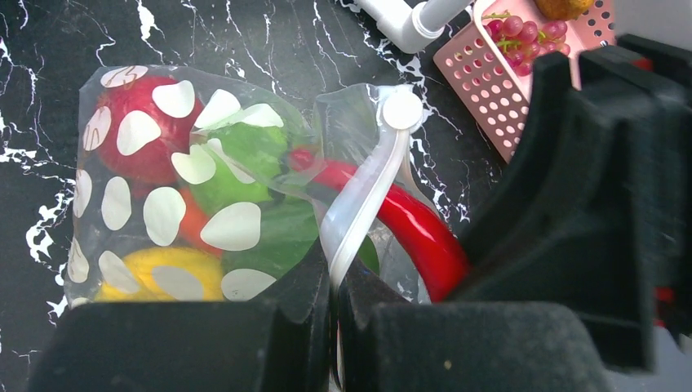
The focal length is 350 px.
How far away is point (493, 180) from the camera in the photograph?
387mm

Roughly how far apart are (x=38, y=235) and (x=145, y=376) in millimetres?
315

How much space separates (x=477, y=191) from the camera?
38.1 centimetres

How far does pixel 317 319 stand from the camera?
0.070 m

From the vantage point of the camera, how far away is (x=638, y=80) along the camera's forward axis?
8.9cm

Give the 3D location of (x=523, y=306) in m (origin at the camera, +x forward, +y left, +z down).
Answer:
(0.034, -0.018, 0.010)

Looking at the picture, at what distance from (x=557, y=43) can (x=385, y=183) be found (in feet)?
1.271

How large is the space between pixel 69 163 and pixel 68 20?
11.2 centimetres

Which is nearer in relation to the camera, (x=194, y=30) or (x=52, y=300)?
(x=52, y=300)

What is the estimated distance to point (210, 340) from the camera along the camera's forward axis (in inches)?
1.23

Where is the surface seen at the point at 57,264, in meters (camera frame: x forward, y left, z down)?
(0.266, 0.216, 0.049)

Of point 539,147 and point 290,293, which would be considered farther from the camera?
point 539,147

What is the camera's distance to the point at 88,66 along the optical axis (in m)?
0.276

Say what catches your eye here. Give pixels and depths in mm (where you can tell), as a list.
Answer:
- yellow banana [155,273]
- red tomato [135,139]
- zipper [367,183]: 118 mm

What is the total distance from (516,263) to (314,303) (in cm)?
8.2

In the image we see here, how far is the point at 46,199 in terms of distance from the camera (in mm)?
265

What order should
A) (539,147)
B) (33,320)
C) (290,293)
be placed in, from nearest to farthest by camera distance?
(290,293)
(539,147)
(33,320)

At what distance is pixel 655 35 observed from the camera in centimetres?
10.3
